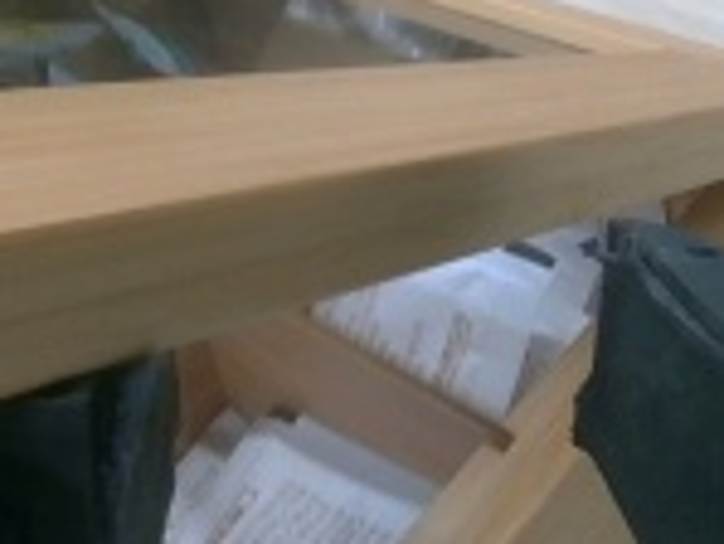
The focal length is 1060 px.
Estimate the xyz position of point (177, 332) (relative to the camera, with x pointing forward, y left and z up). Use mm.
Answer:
(79, 14, -4)

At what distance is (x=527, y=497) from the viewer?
14.5 cm

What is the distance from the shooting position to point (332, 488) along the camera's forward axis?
0.18 metres

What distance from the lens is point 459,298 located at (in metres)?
0.20

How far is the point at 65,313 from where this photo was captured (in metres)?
0.07

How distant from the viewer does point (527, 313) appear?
0.629 feet

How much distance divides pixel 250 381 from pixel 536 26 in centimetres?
9.6

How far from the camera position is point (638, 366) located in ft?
0.30

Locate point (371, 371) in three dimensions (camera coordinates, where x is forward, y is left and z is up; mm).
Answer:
(169, -1, -16)

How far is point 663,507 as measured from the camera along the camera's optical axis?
0.09 m

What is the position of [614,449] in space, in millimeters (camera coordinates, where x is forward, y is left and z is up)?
(96, -22, -16)

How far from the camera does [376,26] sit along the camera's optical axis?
0.773 ft

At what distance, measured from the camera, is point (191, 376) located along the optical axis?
0.20 m
